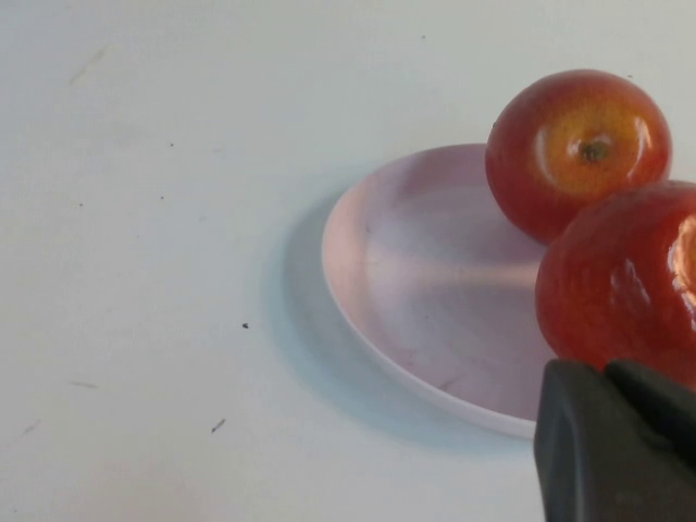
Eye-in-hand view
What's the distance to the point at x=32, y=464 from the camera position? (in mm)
233 millimetres or so.
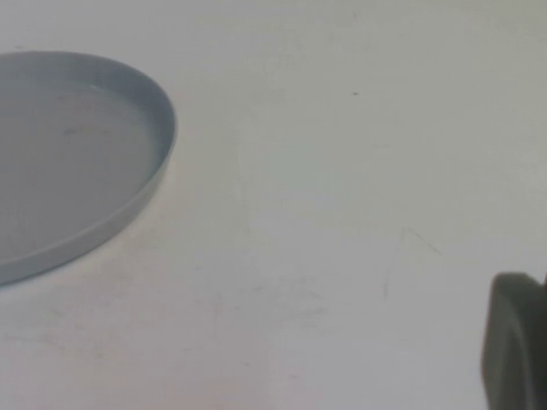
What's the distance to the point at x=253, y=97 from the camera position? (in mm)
488 millimetres or so.
